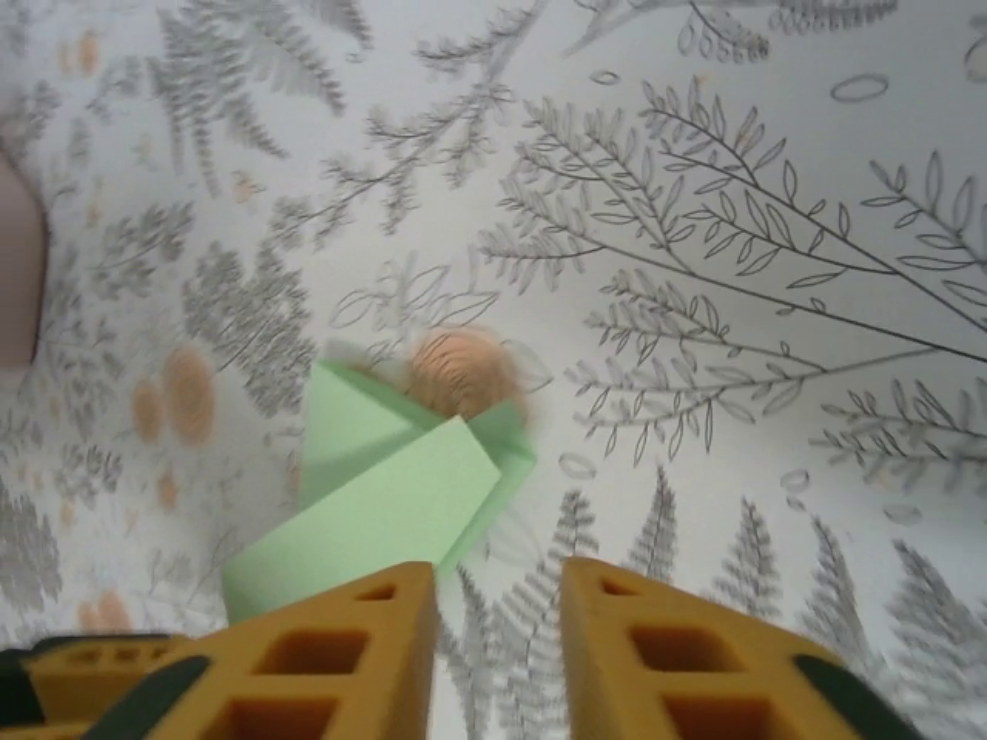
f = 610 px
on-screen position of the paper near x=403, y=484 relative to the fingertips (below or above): Above
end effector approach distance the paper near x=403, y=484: 4.9 cm
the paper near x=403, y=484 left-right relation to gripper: Left
